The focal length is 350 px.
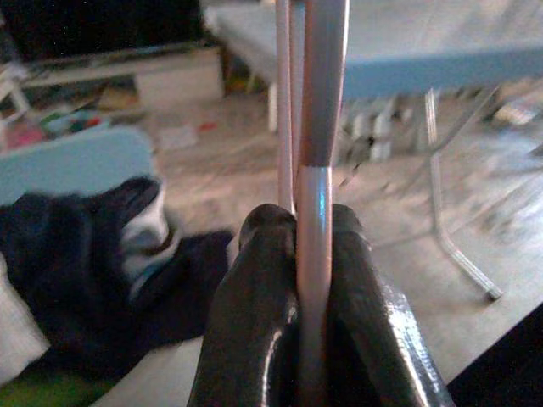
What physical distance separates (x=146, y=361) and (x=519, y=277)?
117.2 centimetres

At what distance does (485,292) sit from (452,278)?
9.2 cm

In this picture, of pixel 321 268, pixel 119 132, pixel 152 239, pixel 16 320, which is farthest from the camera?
pixel 119 132

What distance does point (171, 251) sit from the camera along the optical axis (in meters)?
0.337

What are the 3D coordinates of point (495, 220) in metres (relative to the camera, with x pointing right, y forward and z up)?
(0.828, 1.268, -0.068)

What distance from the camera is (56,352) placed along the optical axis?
237 millimetres

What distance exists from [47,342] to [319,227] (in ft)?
0.804

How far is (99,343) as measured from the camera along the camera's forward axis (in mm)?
255

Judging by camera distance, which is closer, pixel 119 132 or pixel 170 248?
pixel 170 248

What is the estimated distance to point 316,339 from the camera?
0.200ft

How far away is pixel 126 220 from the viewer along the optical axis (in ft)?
0.980

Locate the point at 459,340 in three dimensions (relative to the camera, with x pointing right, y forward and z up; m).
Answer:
(0.487, 0.887, -0.358)

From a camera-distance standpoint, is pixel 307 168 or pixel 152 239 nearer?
pixel 307 168

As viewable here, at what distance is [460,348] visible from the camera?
0.870 meters

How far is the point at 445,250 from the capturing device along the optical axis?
40.43 inches

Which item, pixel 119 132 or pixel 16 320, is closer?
pixel 16 320

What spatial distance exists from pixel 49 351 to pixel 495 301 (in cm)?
110.7

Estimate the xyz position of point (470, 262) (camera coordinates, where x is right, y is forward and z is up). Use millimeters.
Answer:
(641, 1104, -193)

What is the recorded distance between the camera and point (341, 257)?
67 millimetres

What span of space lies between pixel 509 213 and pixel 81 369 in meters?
1.484

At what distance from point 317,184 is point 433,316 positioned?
40.72 inches

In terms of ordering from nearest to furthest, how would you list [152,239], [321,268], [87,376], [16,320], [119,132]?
[321,268]
[16,320]
[87,376]
[152,239]
[119,132]

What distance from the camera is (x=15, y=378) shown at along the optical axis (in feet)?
0.787
